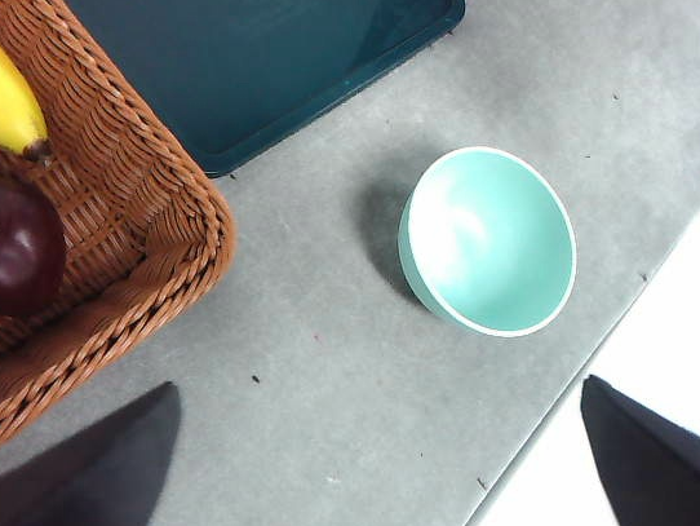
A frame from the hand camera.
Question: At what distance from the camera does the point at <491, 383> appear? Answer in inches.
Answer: 15.5 inches

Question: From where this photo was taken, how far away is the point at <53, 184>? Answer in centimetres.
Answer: 32.2 centimetres

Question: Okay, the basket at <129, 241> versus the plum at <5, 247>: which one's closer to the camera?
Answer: the plum

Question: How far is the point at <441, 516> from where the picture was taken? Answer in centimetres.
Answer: 35.9 centimetres

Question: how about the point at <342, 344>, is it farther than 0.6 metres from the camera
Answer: no

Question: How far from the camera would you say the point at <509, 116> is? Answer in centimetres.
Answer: 45.6 centimetres

